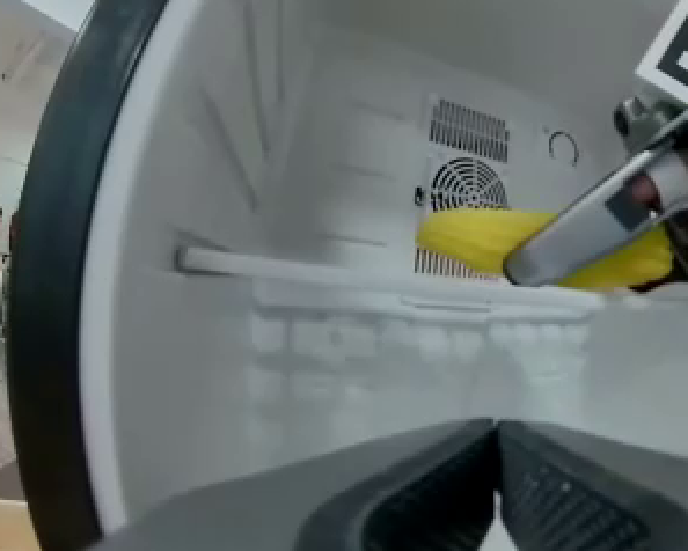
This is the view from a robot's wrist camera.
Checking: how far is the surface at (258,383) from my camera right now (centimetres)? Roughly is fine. 29cm
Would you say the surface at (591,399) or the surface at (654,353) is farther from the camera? the surface at (591,399)
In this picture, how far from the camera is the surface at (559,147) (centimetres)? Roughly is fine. 34cm
